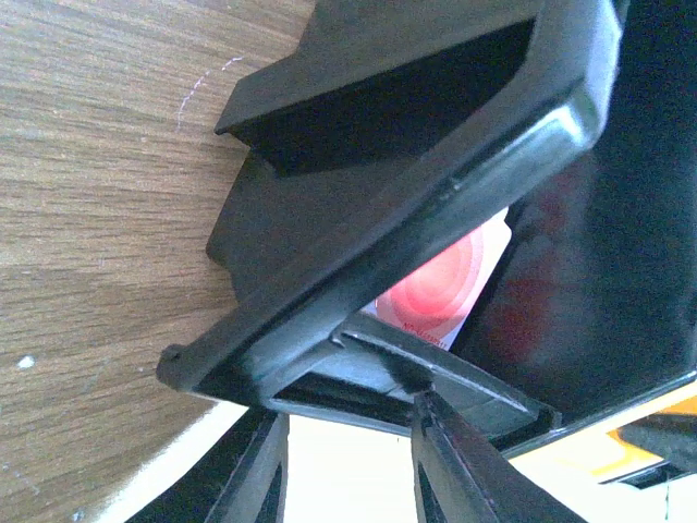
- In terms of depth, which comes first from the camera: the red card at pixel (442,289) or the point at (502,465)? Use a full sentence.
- Of the red card at pixel (442,289) and the point at (502,465), the shallower in depth is the point at (502,465).
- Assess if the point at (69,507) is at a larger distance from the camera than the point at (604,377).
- No
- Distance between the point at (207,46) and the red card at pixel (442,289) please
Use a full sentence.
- Going straight from the point at (207,46) to the red card at pixel (442,289) covers 3.7 inches.
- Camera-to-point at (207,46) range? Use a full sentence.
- From the lens, the point at (207,46) is about 3.7 inches away.
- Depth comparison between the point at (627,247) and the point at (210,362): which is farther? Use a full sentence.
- Seen from the camera, of the point at (627,247) and the point at (210,362) the further one is the point at (627,247).
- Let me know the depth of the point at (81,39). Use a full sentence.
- Seen from the camera, the point at (81,39) lies at a depth of 3.1 inches.
